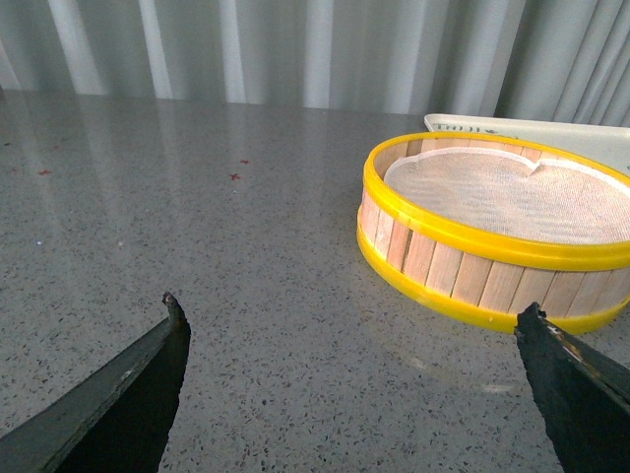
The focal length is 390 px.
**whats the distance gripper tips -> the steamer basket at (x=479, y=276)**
The steamer basket at (x=479, y=276) is 6.6 inches away.

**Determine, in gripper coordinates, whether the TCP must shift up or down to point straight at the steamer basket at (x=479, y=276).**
It's down in the gripper's frame.

